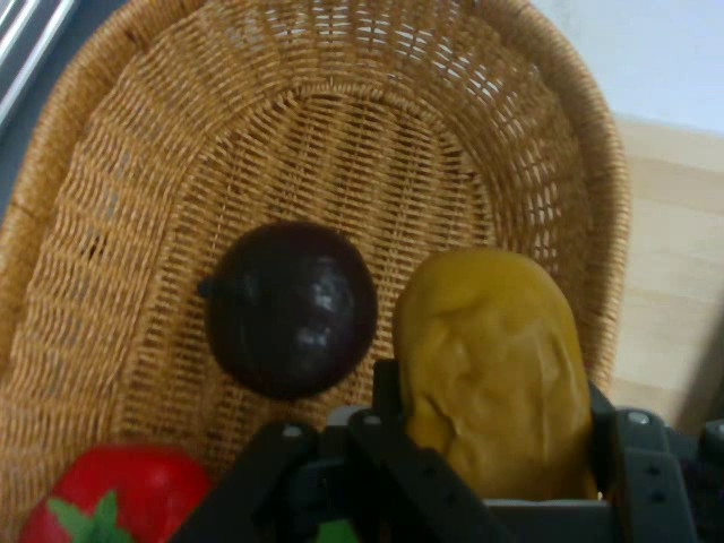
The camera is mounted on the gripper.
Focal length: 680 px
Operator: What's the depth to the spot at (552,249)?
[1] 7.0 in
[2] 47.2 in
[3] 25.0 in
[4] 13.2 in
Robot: [4] 13.2 in
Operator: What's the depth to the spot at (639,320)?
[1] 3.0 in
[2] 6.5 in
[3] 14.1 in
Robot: [3] 14.1 in
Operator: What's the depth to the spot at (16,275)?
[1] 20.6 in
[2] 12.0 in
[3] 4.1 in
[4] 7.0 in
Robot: [2] 12.0 in
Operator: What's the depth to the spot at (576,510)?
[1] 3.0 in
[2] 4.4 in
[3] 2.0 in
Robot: [2] 4.4 in
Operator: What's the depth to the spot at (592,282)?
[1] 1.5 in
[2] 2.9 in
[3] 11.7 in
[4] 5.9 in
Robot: [3] 11.7 in
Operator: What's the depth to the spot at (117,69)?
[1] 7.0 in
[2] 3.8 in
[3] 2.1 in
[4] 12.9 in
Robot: [4] 12.9 in
